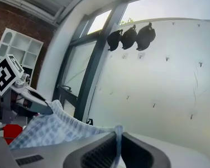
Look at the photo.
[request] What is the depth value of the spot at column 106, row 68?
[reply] 81.5 cm.
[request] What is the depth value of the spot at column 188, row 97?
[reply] 32.0 cm.
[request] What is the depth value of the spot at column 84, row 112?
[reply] 85.5 cm.
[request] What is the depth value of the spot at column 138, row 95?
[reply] 53.4 cm.
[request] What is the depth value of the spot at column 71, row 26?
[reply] 149.9 cm.
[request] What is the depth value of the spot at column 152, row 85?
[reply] 48.4 cm.
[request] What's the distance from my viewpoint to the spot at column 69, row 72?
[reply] 135.2 cm.
